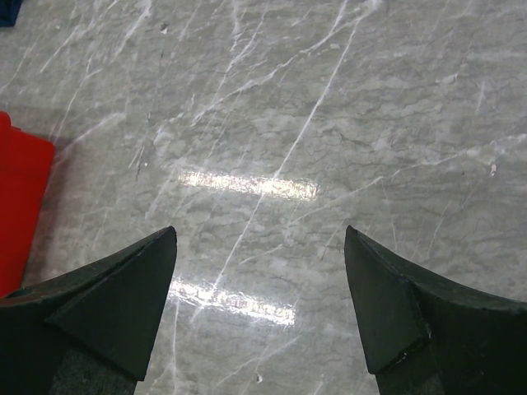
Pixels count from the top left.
Q1. What's the approach distance from the fingertips to the red tray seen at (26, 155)?
A1. 183 millimeters.

Q2. left or right of the jaws: the red tray
A2. Left.

